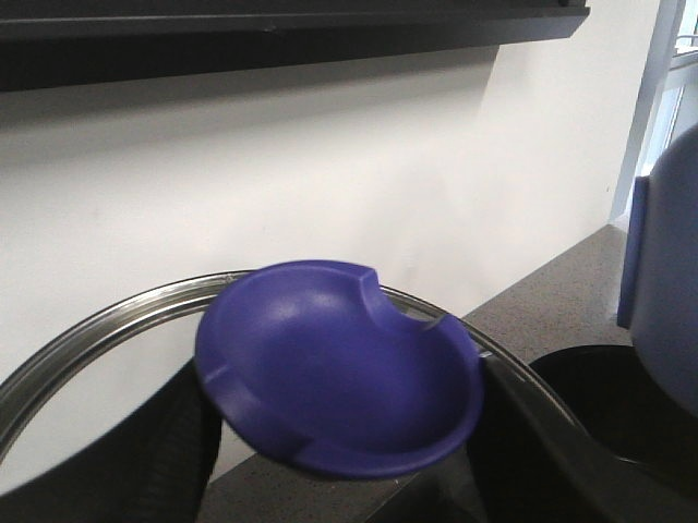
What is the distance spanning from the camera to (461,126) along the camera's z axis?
47.9cm

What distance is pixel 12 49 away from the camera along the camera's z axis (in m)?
0.170

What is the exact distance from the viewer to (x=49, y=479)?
0.223 feet

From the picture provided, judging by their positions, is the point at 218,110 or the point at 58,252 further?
the point at 218,110

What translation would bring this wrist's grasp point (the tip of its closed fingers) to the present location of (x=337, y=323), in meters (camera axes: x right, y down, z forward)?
(-0.002, -0.014, 0.009)

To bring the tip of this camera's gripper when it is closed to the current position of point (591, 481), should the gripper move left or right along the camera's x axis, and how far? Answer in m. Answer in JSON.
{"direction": "right", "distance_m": 0.032}

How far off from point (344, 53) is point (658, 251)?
0.568 ft

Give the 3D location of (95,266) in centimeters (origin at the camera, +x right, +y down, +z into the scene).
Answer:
(-13.2, 1.4, 28.1)

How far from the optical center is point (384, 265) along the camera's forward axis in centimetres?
46.6

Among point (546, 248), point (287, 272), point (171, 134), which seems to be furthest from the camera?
point (546, 248)

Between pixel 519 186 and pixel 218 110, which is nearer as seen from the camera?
pixel 218 110

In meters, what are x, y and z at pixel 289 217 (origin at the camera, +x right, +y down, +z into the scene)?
(-0.041, -0.016, 0.370)

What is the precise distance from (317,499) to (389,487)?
0.054 meters

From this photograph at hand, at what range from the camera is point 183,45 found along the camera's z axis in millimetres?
211

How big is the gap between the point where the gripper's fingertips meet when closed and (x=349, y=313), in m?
0.020

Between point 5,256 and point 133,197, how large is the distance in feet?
0.211

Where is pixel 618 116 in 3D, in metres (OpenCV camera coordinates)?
(0.361, -0.166, 0.728)

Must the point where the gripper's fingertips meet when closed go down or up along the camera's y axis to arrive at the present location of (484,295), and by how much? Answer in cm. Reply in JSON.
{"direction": "down", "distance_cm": 3.2}

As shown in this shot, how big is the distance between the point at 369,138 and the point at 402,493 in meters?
0.259

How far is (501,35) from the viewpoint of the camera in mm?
370

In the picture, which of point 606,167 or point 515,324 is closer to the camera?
point 515,324

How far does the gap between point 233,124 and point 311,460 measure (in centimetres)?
25.5

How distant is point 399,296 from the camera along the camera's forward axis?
20.1 centimetres

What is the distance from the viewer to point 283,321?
122mm

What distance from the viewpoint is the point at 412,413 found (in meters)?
0.108

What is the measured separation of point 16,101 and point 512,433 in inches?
9.43

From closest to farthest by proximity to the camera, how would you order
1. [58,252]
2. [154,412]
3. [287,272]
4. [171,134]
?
[154,412], [287,272], [58,252], [171,134]
